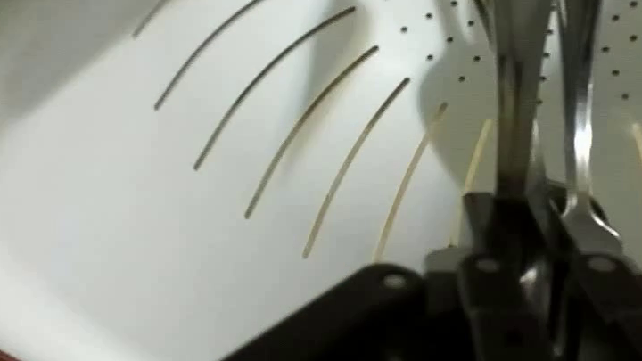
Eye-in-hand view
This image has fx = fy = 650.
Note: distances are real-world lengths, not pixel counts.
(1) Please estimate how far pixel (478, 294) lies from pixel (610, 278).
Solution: About 0.027 meters.
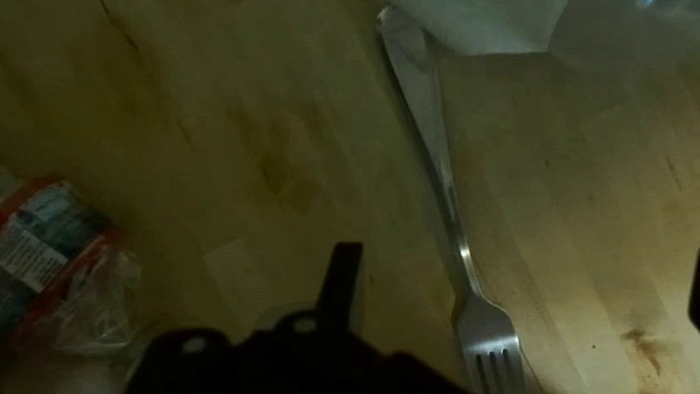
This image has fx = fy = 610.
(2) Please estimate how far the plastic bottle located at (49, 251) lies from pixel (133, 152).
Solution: About 0.061 meters.
